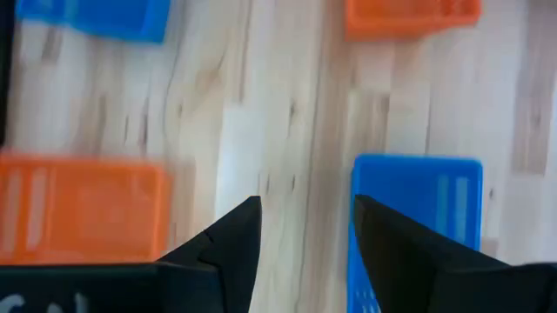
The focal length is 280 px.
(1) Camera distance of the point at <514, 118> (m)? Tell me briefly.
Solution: Roughly 0.304 m.
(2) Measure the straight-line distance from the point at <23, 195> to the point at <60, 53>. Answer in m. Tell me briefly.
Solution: 0.156 m
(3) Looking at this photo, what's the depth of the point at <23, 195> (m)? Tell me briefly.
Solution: I'd say 0.295 m.
